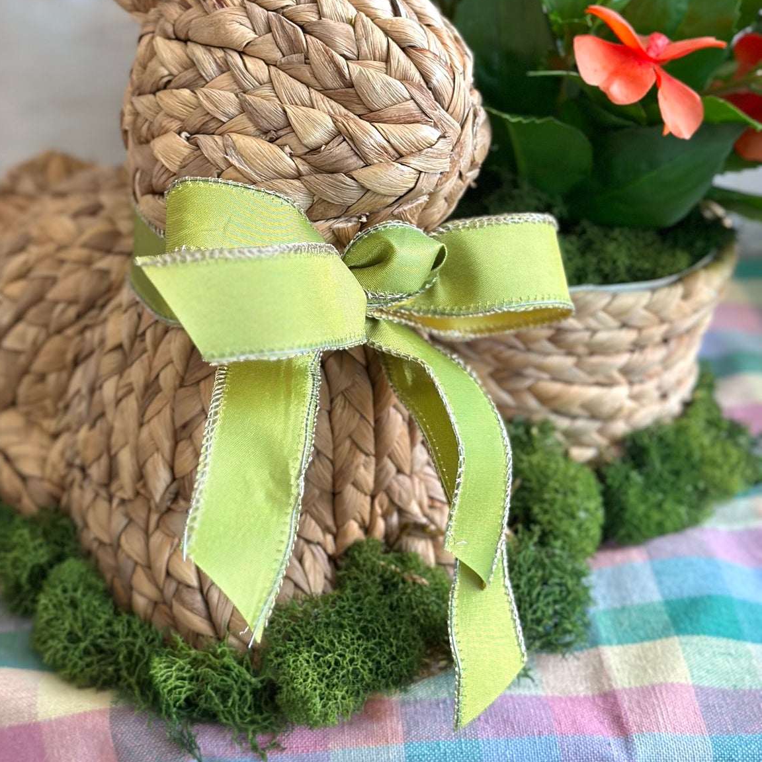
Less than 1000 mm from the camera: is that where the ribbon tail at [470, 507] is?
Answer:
Yes
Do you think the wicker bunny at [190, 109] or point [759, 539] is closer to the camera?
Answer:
The wicker bunny at [190, 109] is closer to the camera.
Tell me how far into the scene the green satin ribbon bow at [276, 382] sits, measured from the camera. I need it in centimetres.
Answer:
The depth is 58.0 cm.
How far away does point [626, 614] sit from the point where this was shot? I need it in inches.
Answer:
25.9 in or so.
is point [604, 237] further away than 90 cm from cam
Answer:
No
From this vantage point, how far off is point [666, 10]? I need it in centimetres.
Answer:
That's 66.7 cm.
